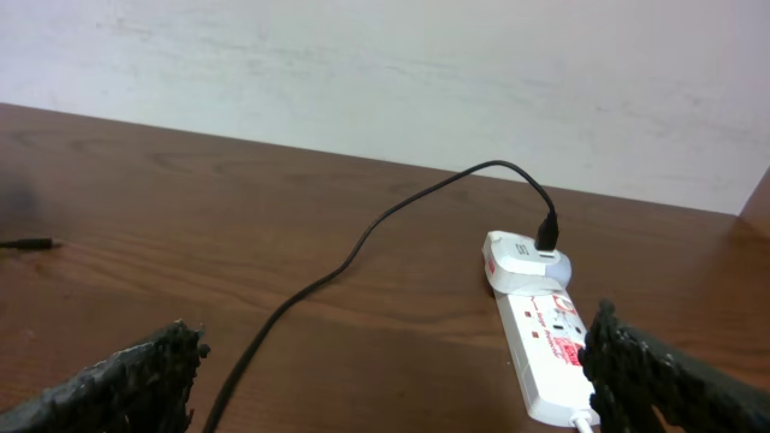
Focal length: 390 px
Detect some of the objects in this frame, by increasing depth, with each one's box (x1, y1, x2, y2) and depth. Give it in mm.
1. white power strip: [482, 231, 599, 432], 304 mm
2. black cable: [202, 160, 558, 433], 337 mm
3. black cable connector: [535, 212, 559, 251], 340 mm
4. black cable connector: [0, 238, 58, 251], 350 mm

